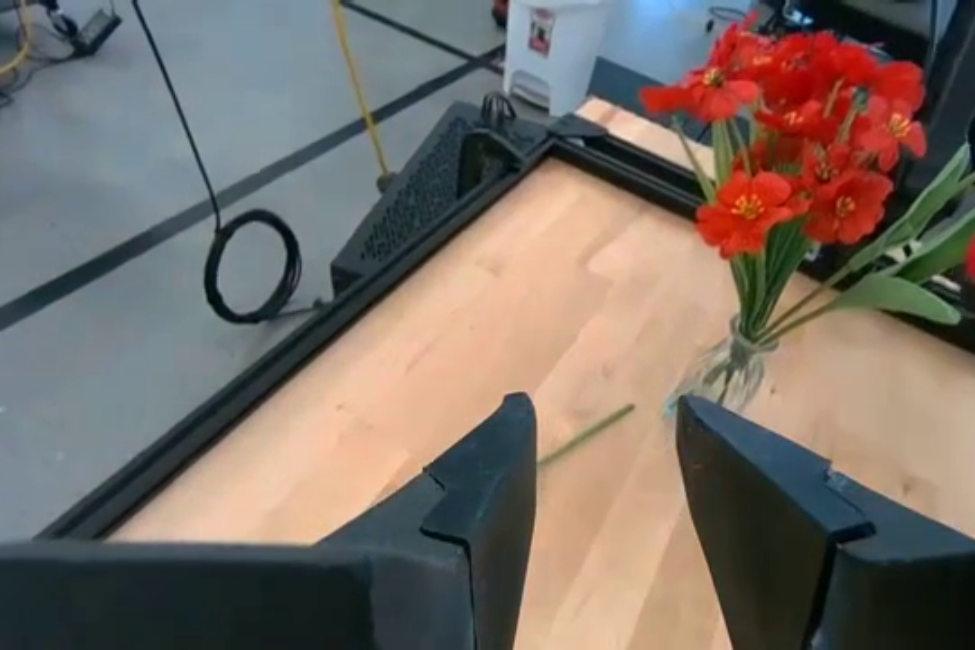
If I wanted my jaws lined up with the broad leaf near (883, 291), how far would I slide sideways? Tell me briefly. I'd say 15.7 cm to the right.
In the direction the gripper is pointing, how far off is the broad leaf near (883, 291)? Tell me briefly. Still 18.9 cm.
